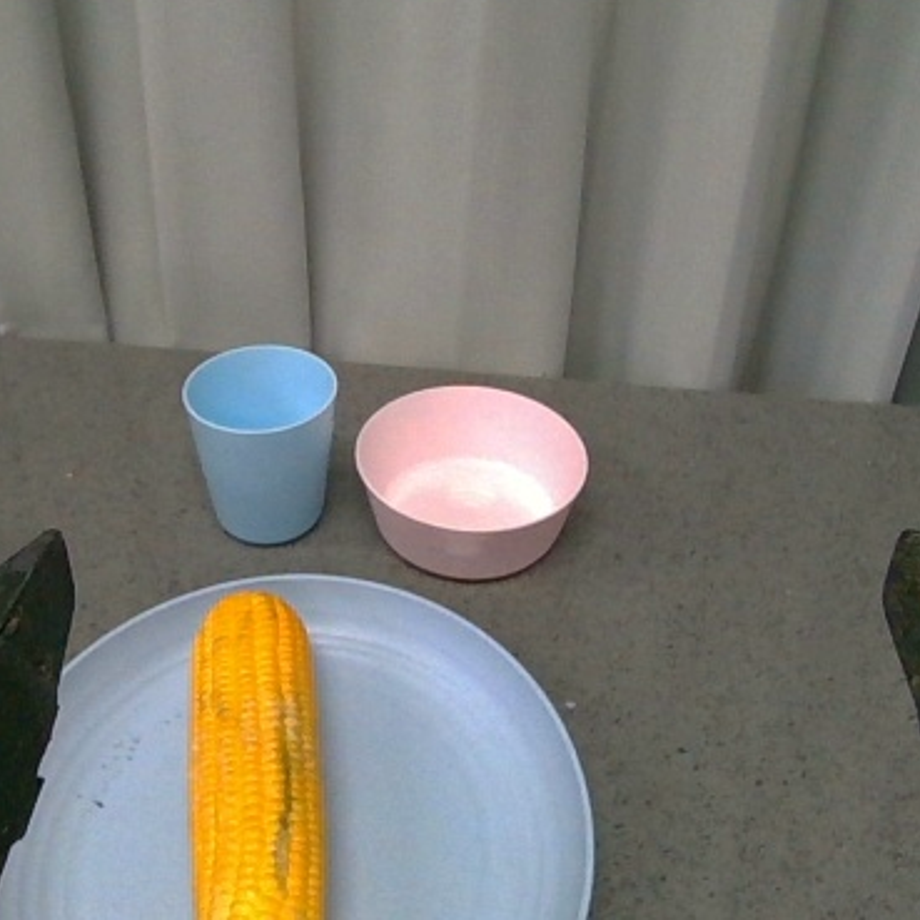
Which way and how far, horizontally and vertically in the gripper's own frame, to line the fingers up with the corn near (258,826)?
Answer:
5cm to the left, then 23cm down.
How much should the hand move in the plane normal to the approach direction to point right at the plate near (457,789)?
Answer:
2cm to the right, then 28cm down.
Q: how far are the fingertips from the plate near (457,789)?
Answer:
33cm.
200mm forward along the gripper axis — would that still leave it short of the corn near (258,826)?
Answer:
No.
